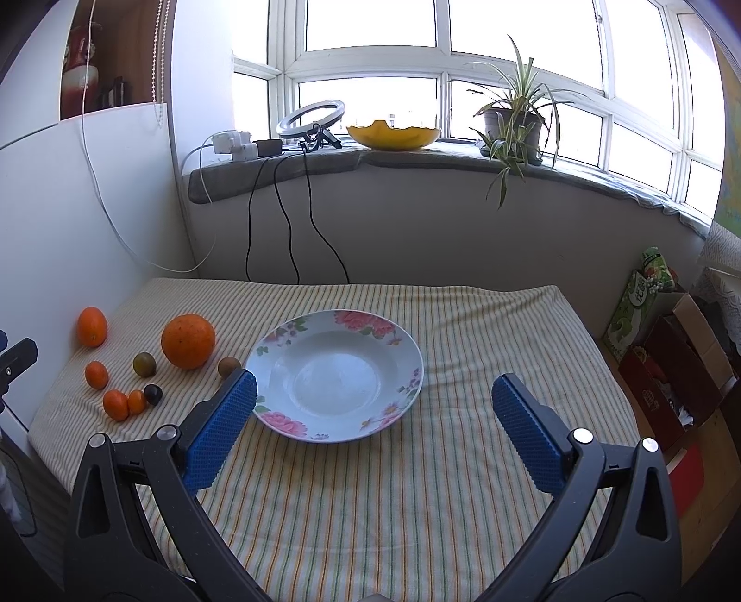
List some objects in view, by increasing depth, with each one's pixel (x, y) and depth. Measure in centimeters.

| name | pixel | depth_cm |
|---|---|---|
| black round fruit | [153, 394] | 23.1 |
| green round fruit | [144, 364] | 26.5 |
| large orange fruit | [187, 341] | 26.8 |
| brown round fruit | [227, 365] | 27.7 |
| white floral plate | [329, 376] | 28.8 |
| potted spider plant | [515, 117] | 37.9 |
| yellow bowl | [379, 136] | 46.3 |
| white power adapter | [238, 144] | 50.0 |
| ring light | [284, 128] | 79.6 |

